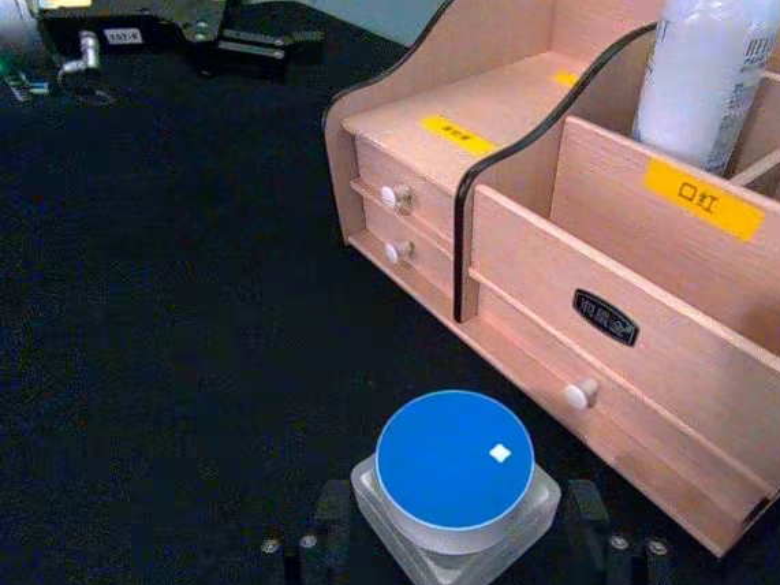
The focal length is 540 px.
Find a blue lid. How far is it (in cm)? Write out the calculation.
Location: (454, 453)
Endpoints: (376, 460), (533, 460)
Apparent size = 533 − 376 = 157 px
Physical size ≈ 5.3 cm
Depth = focal length × physical size ÷ apparent size = 540 × 5.3 ÷ 157 = 18.2 cm
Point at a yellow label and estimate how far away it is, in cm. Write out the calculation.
Location: (708, 202)
Endpoints: (647, 172), (758, 228)
Apparent size = √((758 − 647)² + (228 − 172)²) = 124 px
Physical size ≈ 5.0 cm
Depth = focal length × physical size ÷ apparent size = 540 × 5.0 ÷ 124 = 21.8 cm
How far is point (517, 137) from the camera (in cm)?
28.4
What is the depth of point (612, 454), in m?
0.236
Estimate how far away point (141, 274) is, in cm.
33.7
